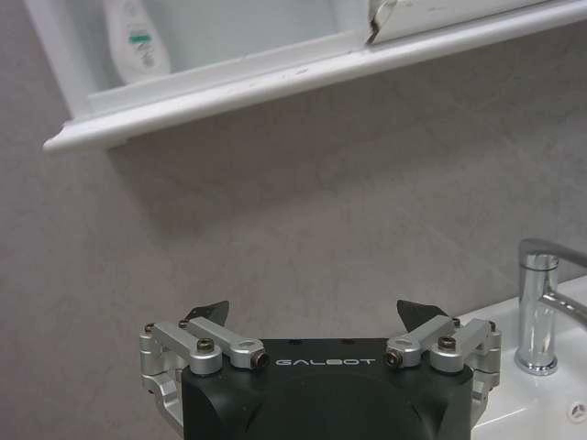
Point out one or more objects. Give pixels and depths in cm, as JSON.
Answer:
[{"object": "cabinet", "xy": [230, 77], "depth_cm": 32.5}, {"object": "chrome tap", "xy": [537, 303], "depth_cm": 45.4}, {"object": "white facial cleanser bottle", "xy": [133, 41], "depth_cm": 32.7}]

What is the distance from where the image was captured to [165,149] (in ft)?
1.40

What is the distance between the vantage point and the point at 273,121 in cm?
43.6

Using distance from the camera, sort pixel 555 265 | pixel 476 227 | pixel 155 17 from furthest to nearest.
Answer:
pixel 476 227, pixel 555 265, pixel 155 17

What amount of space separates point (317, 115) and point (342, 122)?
0.107ft

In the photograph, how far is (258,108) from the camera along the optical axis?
16.83 inches

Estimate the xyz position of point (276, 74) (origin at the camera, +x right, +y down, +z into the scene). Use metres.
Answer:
(-0.017, -0.134, 0.321)

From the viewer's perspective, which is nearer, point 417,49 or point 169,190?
point 417,49

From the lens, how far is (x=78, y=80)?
0.31m

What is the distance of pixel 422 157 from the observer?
47.5 cm

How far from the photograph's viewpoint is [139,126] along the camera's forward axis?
302mm

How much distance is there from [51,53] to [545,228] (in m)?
0.64

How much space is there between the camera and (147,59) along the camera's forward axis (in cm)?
33.3

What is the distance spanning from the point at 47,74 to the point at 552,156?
2.134 feet

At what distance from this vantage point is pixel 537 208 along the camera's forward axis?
523mm

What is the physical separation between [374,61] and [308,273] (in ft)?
0.91

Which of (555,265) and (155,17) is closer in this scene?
(155,17)

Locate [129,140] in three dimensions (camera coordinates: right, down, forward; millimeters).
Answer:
(-193, -97, 417)
